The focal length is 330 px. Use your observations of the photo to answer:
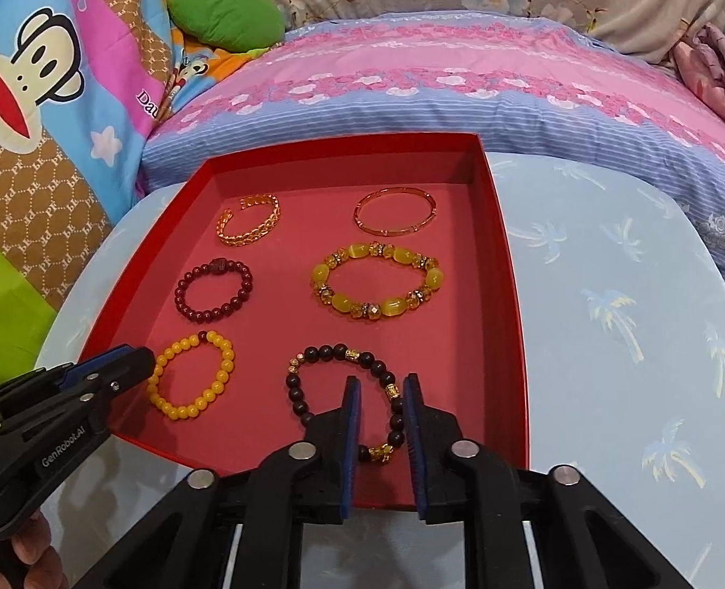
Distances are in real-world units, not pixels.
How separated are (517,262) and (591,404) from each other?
10.2 cm

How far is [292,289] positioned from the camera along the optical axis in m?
0.22

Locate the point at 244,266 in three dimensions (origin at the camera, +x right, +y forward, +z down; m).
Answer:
(-0.086, 0.231, -0.021)

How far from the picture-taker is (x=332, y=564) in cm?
11.5

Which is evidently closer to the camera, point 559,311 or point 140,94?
point 559,311

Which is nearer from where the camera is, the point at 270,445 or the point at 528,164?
the point at 270,445

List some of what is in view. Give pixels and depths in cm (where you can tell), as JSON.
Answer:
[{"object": "gold chain bangle", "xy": [247, 217]}, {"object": "red tray", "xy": [507, 288], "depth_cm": 13.9}, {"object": "yellow stone bracelet", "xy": [379, 280]}, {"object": "pale blue palm-print cloth", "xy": [620, 320], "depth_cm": 16.0}, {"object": "black bead bracelet", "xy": [320, 360]}, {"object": "dark red bead bracelet", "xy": [212, 290]}]

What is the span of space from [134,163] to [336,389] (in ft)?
1.50

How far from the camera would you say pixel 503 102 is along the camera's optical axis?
29.1 cm

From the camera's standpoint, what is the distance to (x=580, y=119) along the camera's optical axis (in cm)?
26.9

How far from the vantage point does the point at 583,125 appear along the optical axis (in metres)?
0.27

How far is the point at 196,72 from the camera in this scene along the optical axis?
0.52m

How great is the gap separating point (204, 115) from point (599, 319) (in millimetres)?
533

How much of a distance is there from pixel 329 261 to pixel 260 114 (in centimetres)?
26.4

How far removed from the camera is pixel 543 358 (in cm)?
15.8

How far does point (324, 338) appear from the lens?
0.19 meters

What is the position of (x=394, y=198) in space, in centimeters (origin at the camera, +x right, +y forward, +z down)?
(2.5, 25.8, -7.7)

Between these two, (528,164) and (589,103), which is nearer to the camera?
(528,164)
